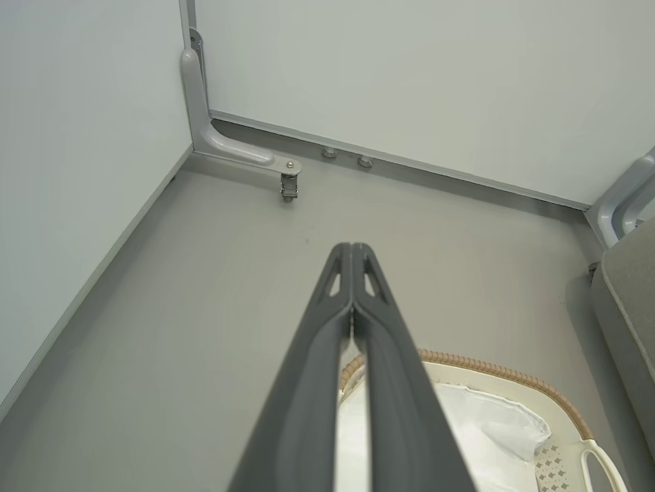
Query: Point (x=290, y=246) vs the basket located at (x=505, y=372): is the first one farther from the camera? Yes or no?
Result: yes
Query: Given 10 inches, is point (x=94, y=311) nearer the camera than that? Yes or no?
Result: no
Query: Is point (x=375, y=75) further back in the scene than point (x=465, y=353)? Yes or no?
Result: yes
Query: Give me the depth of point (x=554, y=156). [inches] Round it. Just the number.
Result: 29
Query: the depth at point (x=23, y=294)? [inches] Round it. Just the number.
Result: 13
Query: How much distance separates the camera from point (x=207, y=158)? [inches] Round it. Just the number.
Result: 32
